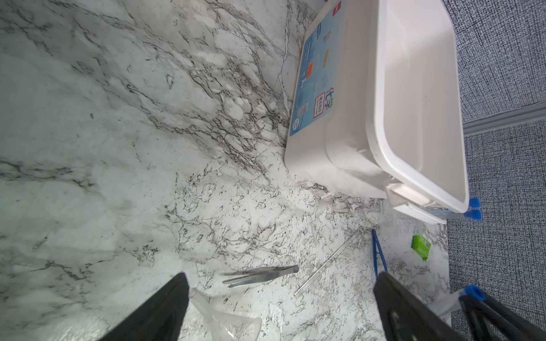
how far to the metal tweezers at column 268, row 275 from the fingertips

0.192 metres

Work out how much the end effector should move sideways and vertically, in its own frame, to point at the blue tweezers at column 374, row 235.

0.208 metres right, 0.209 metres down

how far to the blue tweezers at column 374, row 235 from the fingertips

0.389 metres

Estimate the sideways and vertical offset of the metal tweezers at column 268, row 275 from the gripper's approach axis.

0.015 metres left, 0.150 metres down

